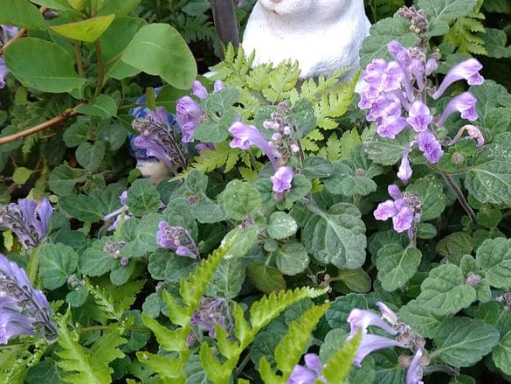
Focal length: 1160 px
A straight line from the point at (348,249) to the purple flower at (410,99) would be 3.7 in long.
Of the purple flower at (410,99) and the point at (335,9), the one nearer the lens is the purple flower at (410,99).
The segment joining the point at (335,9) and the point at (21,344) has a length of 12.0 in.
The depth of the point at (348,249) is 26.2 in.
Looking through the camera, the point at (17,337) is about 27.3 in away.
